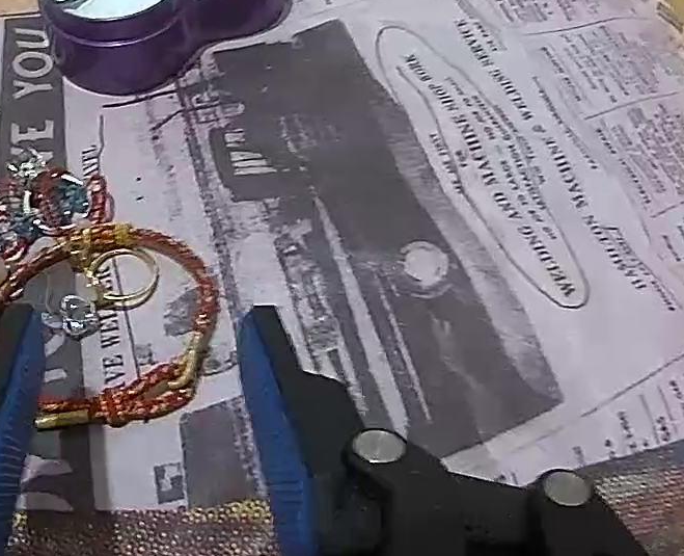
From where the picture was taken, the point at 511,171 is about 20.3 cm away.
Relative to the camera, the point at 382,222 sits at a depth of 18.2 cm.
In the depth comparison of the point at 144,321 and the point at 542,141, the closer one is the point at 144,321.
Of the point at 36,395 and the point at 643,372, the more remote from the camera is the point at 643,372.
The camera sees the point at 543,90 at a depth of 22.7 cm.
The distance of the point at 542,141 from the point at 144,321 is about 14.2 cm.
